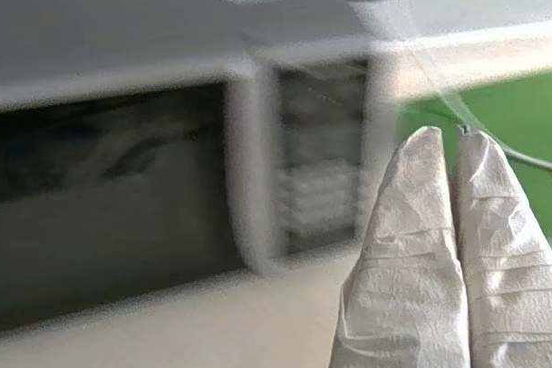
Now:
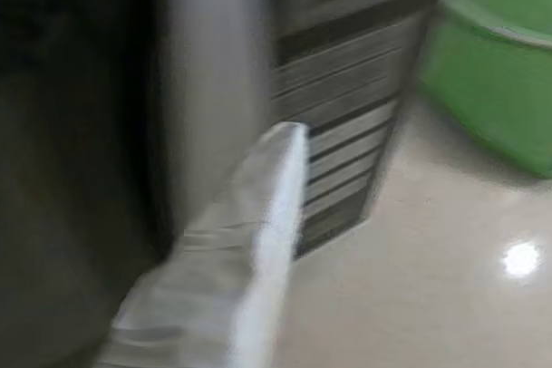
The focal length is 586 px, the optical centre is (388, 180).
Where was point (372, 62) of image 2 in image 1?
[340, 139]
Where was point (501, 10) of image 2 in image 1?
[516, 138]
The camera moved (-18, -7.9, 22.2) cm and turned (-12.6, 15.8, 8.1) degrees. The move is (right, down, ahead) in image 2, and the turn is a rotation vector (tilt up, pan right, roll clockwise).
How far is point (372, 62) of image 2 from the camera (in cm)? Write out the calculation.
In image 1: (340, 139)
Lens distortion: small
Without the rotation = (340, 139) rotated by (12.6, -15.8, -8.1) degrees = (147, 18)
Disparity in x = 147 - 372 = -225 px
Pixels from centre = 147 - 388 = -241 px
Depth = (focal length * move right - pixels from centre * move ahead) / disparity = (586 * (-18) - (-241) * 22.2) / (-225) = (-10548 - (-5350.2)) / (-225) = -5197.8 / (-225) = 23.1 cm
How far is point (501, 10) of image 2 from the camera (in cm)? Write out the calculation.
In image 1: (516, 138)
Lens distortion: small
Without the rotation = (516, 138) rotated by (12.6, -15.8, -8.1) degrees = (338, -1)
Disparity in x = 338 - 501 = -163 px
Pixels from centre = 338 - 388 = -50 px
Depth = (focal length * move right - pixels from centre * move ahead) / disparity = (586 * (-18) - (-50) * 22.2) / (-163) = (-10548 - (-1110)) / (-163) = -9438 / (-163) = 57.9 cm
